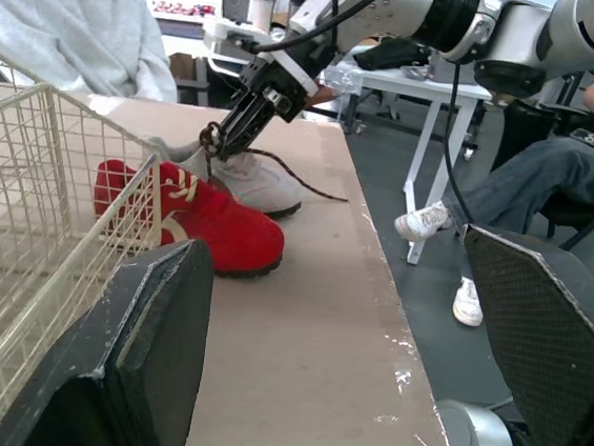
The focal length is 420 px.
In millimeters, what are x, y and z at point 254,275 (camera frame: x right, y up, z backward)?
(-35, -44, -355)

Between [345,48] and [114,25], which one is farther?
[114,25]

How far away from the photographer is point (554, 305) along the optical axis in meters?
0.068

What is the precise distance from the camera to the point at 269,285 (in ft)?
1.140

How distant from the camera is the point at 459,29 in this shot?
35.1 centimetres

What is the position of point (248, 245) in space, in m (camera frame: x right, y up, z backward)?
(-0.039, -0.018, -0.343)

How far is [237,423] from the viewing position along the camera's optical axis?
0.779 ft

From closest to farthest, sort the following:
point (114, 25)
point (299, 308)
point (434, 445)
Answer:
1. point (434, 445)
2. point (299, 308)
3. point (114, 25)

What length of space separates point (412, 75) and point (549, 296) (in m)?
1.498

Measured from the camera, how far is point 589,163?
1324mm

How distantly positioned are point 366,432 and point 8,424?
22.3cm

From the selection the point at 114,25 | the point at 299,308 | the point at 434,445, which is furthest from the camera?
the point at 114,25

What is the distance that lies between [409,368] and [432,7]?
0.284 metres

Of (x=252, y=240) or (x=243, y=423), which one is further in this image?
(x=252, y=240)

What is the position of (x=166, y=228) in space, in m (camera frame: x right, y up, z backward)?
(-0.106, -0.005, -0.340)

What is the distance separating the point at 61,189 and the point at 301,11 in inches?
9.55

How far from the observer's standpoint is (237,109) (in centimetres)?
37.7

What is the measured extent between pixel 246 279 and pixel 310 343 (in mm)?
85

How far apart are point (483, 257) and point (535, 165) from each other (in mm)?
1467

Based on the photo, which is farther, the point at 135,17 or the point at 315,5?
the point at 135,17

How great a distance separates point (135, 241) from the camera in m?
0.313

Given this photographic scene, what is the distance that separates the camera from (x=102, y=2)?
97.3 centimetres

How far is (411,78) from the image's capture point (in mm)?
1437
